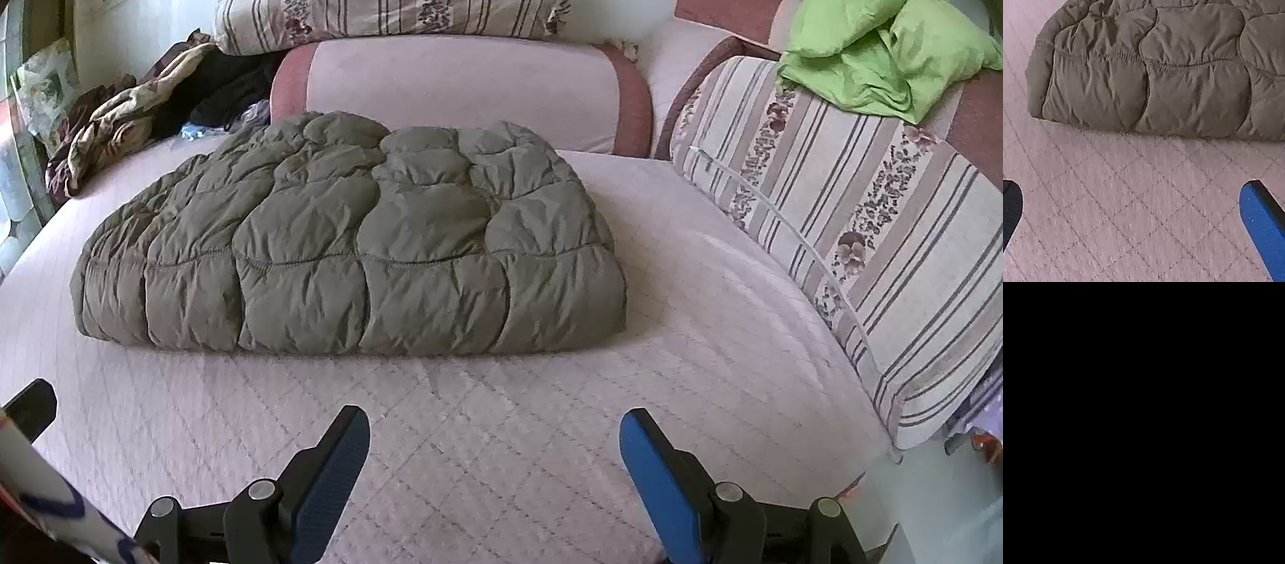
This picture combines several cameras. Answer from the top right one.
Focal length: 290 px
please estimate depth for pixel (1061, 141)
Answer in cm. 32.5 cm.
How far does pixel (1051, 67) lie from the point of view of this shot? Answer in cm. 28.3 cm.
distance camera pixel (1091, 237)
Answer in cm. 25.7 cm.
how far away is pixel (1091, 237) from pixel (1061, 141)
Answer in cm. 12.0 cm.
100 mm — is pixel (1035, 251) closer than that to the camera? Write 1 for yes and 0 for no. 0
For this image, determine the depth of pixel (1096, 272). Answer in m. 0.240 m.
